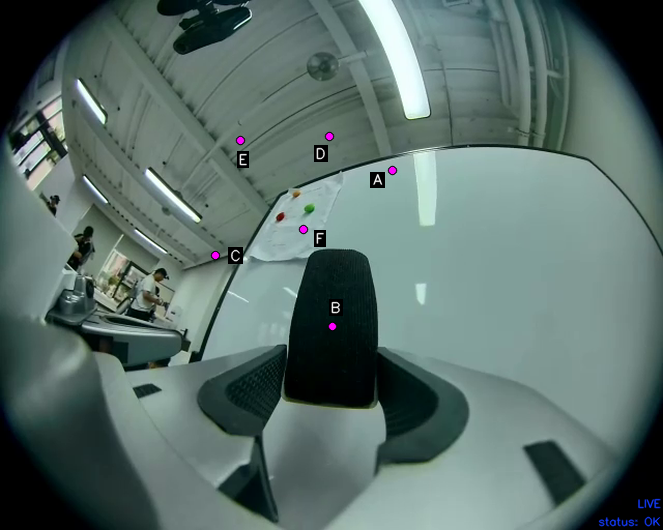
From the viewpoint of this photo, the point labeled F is 13.1 inches away.
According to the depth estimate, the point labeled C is 135.7 inches from the camera.
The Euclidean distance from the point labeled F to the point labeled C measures 167.6 inches.
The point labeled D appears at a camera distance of 49.6 inches.
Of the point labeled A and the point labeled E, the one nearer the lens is the point labeled A.
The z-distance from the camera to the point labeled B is 3.8 inches.
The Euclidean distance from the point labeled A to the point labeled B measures 15.3 inches.
